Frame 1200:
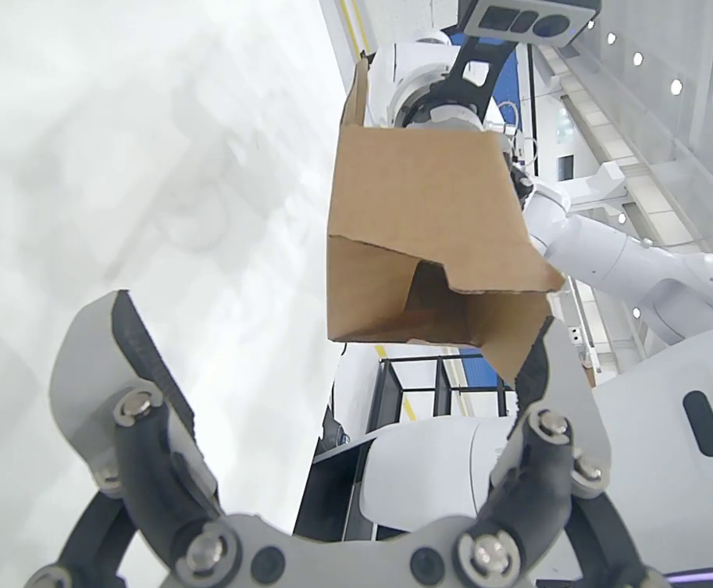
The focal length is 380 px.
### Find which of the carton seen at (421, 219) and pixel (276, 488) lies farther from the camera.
Ranking the carton seen at (421, 219) and pixel (276, 488) by depth, the farther comes out as pixel (276, 488).

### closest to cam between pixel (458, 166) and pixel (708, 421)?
In this photo, of pixel (458, 166) and pixel (708, 421), the one closer to the camera is pixel (458, 166).

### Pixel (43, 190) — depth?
Pixel (43, 190) appears at a camera distance of 0.184 meters.

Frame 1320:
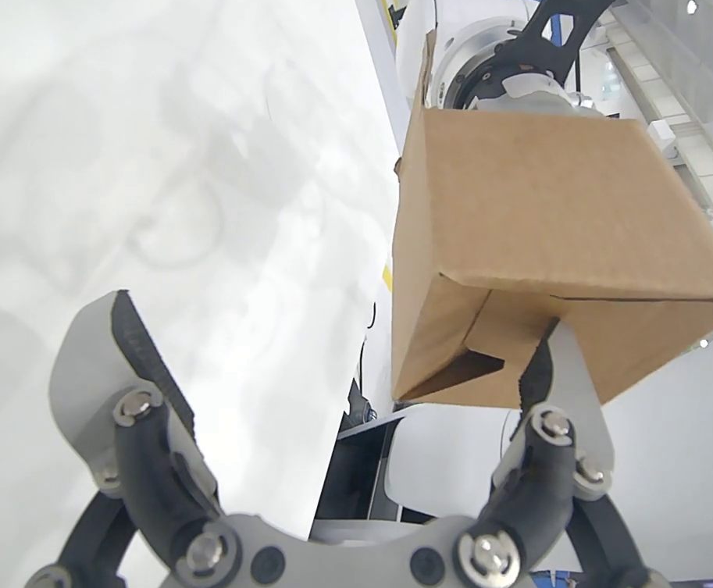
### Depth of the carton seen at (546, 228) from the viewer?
From the lens, the carton seen at (546, 228) is about 0.094 meters away.

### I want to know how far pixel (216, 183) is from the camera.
Pixel (216, 183) appears at a camera distance of 0.280 meters.

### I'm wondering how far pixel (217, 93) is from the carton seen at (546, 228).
Straight-line distance, the carton seen at (546, 228) to pixel (217, 93): 0.284 meters.

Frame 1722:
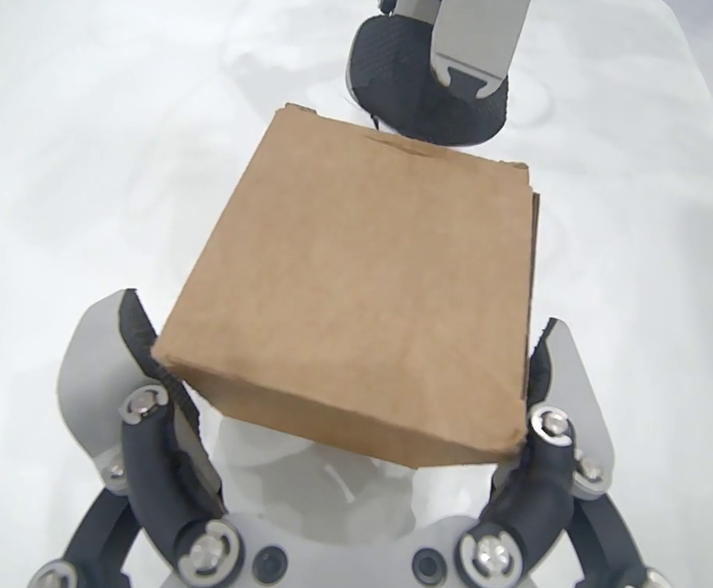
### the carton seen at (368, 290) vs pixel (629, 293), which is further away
Comparing pixel (629, 293) and the carton seen at (368, 290), the more distant object is pixel (629, 293).

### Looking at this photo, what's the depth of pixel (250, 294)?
Looking through the camera, pixel (250, 294) is about 0.084 meters away.

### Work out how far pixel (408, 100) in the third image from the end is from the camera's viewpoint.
The distance from the camera to pixel (408, 100) in the third image from the end comes out to 0.288 meters.

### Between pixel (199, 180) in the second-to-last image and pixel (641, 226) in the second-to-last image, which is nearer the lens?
Of pixel (199, 180) in the second-to-last image and pixel (641, 226) in the second-to-last image, the one nearer the lens is pixel (641, 226) in the second-to-last image.

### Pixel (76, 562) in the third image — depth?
Relative to the camera, pixel (76, 562) in the third image sits at a depth of 0.064 meters.

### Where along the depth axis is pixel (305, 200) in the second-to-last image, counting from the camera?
The z-distance from the camera to pixel (305, 200) in the second-to-last image is 0.398 meters.

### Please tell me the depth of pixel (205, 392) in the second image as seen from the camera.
In camera coordinates, pixel (205, 392) in the second image has a depth of 0.255 meters.

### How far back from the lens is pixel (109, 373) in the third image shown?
Measured from the camera, pixel (109, 373) in the third image shown is 0.077 meters away.

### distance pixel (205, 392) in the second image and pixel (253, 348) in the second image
Going straight from pixel (205, 392) in the second image to pixel (253, 348) in the second image covers 0.058 meters.

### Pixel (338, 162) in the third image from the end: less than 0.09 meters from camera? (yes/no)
No

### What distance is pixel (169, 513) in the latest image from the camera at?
The distance from the camera to pixel (169, 513) in the latest image is 0.062 meters.

